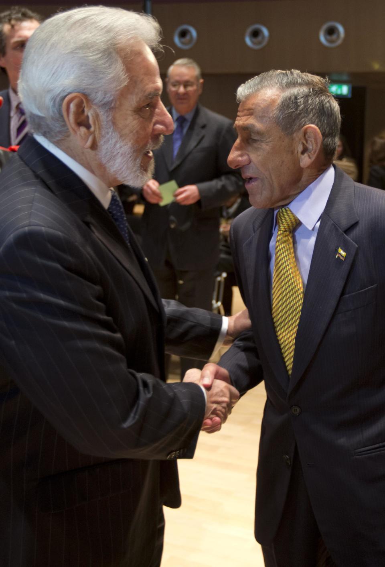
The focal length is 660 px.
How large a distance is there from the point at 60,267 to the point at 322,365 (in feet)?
2.25

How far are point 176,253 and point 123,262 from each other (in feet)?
9.53

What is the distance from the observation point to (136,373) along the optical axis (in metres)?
1.47

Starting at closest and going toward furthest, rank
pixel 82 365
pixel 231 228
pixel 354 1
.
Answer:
pixel 82 365 → pixel 231 228 → pixel 354 1

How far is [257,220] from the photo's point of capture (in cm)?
186

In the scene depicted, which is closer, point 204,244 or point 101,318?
point 101,318

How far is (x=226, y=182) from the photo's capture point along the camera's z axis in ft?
14.4

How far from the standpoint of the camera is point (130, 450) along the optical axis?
1.42 m

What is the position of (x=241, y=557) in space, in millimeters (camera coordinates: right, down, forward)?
(205, 1151, 2781)

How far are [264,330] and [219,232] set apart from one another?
10.2ft

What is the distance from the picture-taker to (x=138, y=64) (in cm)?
149

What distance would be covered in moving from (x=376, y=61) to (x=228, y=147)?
363 centimetres

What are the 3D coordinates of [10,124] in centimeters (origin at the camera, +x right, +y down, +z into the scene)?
(-95, -83, 346)

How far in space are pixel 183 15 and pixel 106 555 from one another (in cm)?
724

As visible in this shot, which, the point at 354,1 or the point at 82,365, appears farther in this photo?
the point at 354,1

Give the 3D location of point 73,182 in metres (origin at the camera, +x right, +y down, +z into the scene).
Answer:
(-0.26, -0.22, 1.46)

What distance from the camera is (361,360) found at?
1567mm

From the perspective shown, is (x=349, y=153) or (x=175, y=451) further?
(x=349, y=153)

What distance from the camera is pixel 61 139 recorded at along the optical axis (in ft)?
4.87

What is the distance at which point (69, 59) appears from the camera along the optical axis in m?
1.40

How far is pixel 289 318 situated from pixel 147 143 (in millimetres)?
562

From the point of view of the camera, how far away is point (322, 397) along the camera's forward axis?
1615 mm

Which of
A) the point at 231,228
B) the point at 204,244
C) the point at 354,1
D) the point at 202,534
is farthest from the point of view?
the point at 354,1
